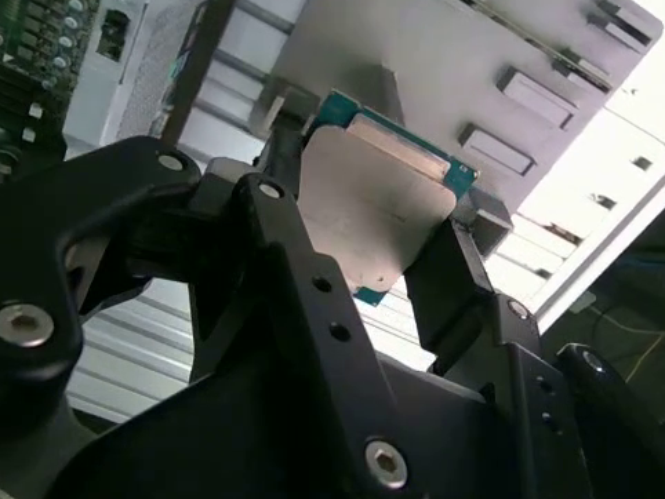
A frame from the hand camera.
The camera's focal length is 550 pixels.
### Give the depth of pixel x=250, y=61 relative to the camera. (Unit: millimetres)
Approx. 380 mm.

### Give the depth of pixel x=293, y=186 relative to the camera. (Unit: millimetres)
Approx. 118 mm.

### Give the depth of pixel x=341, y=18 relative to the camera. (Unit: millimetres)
Approx. 359 mm.

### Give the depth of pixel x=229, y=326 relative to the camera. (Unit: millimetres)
Approx. 95 mm.

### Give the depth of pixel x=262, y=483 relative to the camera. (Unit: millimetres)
Approx. 64 mm.

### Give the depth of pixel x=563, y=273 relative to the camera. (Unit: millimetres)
Approx. 475 mm.

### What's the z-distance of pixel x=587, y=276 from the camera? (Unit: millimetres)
Approx. 476 mm.

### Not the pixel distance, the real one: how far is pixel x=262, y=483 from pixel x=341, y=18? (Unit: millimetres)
Approx. 347 mm.

